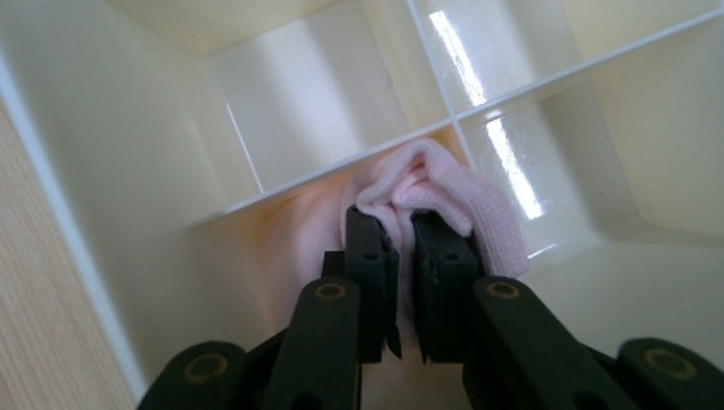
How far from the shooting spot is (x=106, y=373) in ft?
0.44

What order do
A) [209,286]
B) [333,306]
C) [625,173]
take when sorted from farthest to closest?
1. [625,173]
2. [209,286]
3. [333,306]

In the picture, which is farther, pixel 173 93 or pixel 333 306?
pixel 173 93

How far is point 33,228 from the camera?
13.2cm

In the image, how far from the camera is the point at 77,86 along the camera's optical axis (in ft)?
0.22

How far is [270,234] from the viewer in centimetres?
11.8

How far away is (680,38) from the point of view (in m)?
0.09

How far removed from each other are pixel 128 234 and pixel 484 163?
0.347 ft

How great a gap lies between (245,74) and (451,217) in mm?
88

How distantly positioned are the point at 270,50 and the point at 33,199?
0.329 feet

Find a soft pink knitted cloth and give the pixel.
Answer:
(443, 193)

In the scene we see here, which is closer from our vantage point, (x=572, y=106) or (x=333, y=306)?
(x=333, y=306)

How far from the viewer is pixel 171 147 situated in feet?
0.30

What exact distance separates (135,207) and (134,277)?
0.048ft

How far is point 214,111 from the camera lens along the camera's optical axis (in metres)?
0.13

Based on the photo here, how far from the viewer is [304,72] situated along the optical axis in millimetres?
127

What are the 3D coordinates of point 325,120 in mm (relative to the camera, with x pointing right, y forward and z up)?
(-12, 128, 29)

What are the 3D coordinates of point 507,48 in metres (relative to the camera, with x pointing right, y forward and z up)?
(0.050, 0.127, 0.054)
